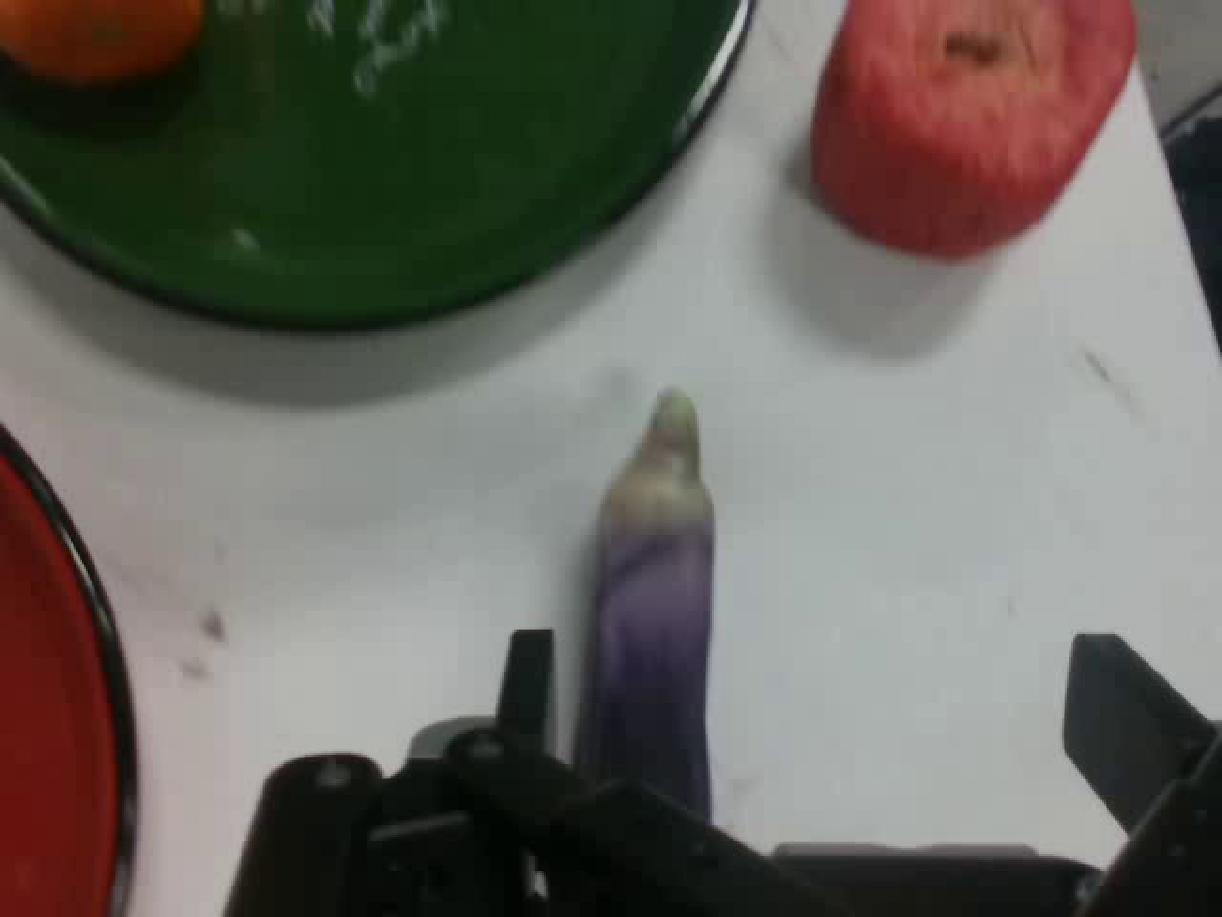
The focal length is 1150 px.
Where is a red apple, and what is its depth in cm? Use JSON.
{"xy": [969, 115], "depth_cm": 26.0}
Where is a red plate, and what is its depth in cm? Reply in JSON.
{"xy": [50, 765], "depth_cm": 28.3}
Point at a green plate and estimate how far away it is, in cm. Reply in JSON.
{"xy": [421, 191], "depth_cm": 30.7}
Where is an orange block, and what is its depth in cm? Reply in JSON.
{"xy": [86, 33], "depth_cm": 28.6}
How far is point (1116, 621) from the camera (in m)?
0.300
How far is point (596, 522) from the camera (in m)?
0.304
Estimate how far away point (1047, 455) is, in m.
0.305
